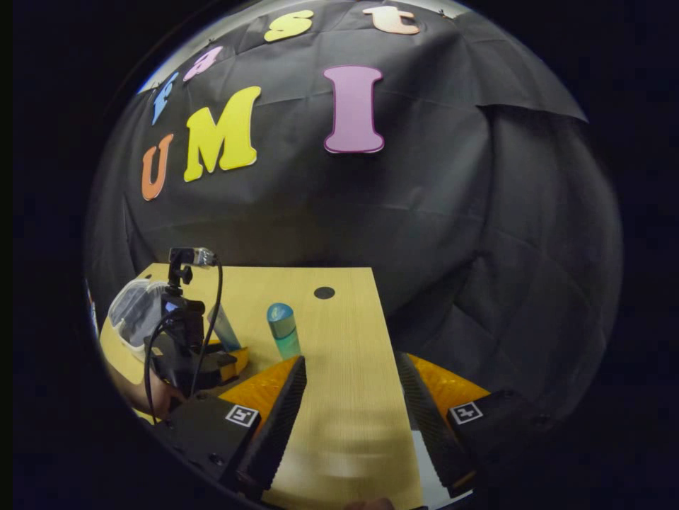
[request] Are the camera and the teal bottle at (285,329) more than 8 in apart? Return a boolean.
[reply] True
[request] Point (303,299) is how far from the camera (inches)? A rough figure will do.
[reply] 22 in.
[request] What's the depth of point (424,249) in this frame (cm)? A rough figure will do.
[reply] 69 cm.
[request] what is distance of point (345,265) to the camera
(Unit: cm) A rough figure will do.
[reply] 72 cm.
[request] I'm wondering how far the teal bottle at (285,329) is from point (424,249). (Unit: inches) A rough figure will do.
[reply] 22 in.
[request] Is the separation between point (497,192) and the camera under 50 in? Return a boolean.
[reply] True
